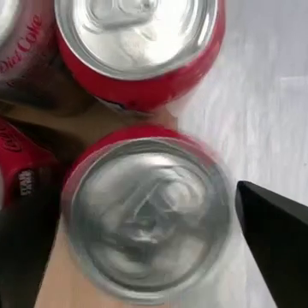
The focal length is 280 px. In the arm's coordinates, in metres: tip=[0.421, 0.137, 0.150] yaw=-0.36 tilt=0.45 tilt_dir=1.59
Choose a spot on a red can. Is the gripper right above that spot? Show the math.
Red can: pixel (144, 223)
Spot straight below the gripper: (148, 201)
Offset right in the image ≈ 0.000 m
Offset up in the image ≈ -0.005 m
Image right, in the arm's axes = (cos(yaw), sin(yaw)) = (cos(-0.36), sin(-0.36)) = (0.936, -0.352)
Image up, in the arm's axes = (-sin(yaw), cos(yaw)) = (0.352, 0.936)
Move = offset right × image right + offset up × image up = 0.000 × (0.936, -0.352) + (-0.005) × (0.352, 0.936) = (-0.002, -0.005) m
New position = tip + move = (0.421, 0.137) + (-0.002, -0.005) = (0.419, 0.132) m
Distance to move = √((-0.002)² + (-0.005)²) = 0.005 m
Lined up (within 0.02 m)? 0.005 < 0.02, so yes
